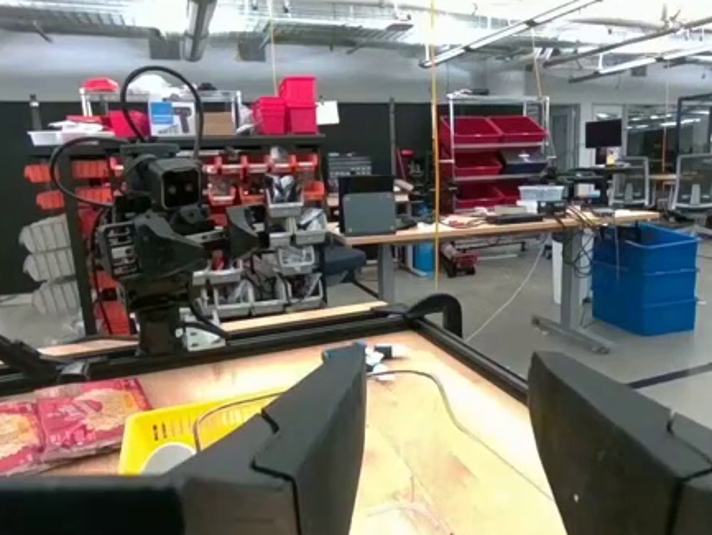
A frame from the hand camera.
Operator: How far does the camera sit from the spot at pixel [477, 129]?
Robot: about 4.588 metres
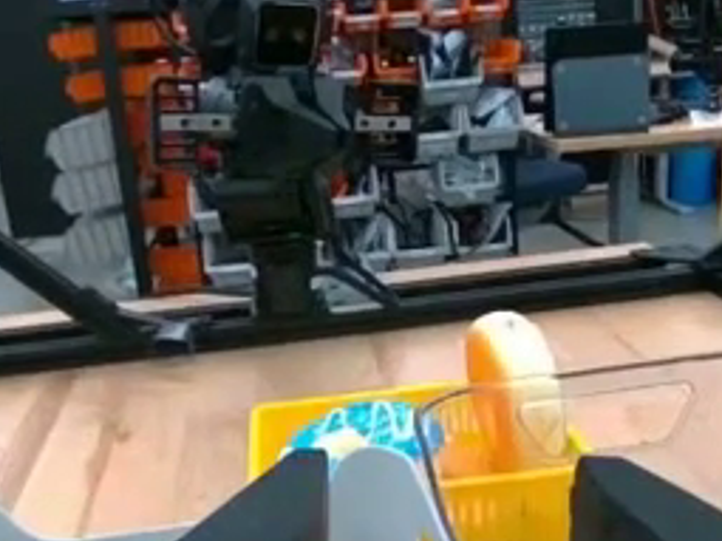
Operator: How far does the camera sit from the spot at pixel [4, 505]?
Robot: about 0.515 metres
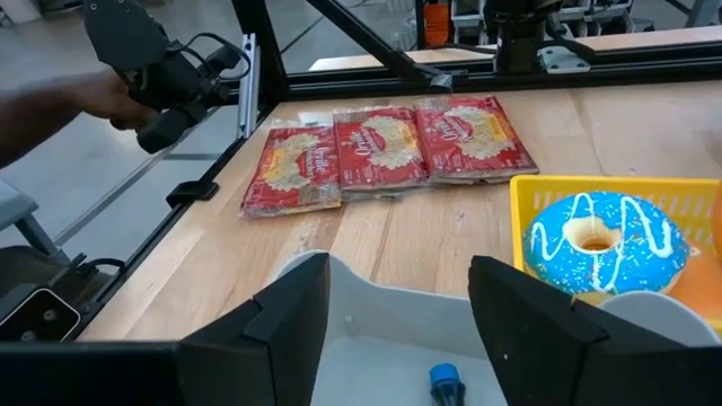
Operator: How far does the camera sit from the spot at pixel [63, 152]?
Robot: about 2.553 metres
